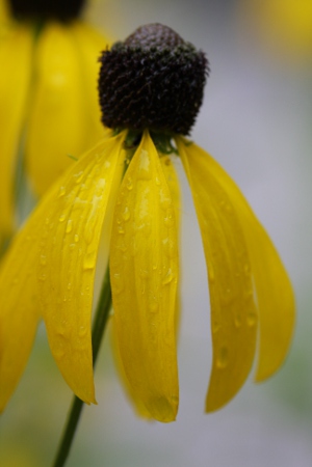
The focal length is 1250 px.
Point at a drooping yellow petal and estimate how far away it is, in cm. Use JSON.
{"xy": [146, 281], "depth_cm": 16.3}
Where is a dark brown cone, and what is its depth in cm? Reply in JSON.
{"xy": [152, 82], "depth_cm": 18.5}
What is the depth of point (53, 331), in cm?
16.2
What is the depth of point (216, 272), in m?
0.174
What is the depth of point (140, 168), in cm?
17.4
